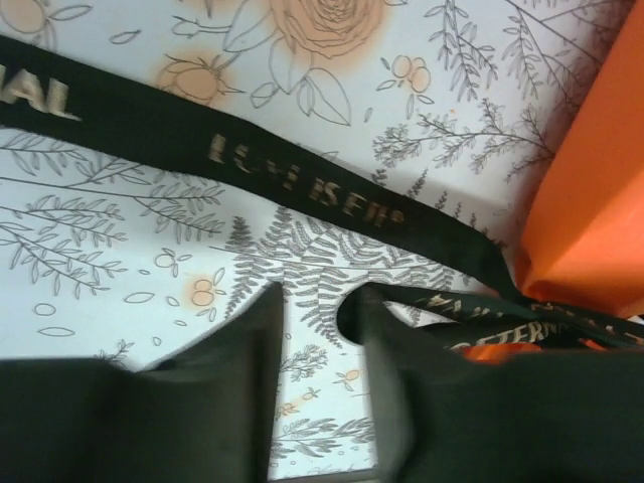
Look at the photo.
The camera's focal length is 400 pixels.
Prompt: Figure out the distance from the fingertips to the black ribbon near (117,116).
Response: The fingertips are 9.1 centimeters from the black ribbon near (117,116).

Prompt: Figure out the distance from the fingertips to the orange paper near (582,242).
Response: The fingertips are 11.3 centimeters from the orange paper near (582,242).

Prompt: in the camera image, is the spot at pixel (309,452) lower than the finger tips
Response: Yes.

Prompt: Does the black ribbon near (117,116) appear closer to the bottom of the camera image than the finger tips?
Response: No.

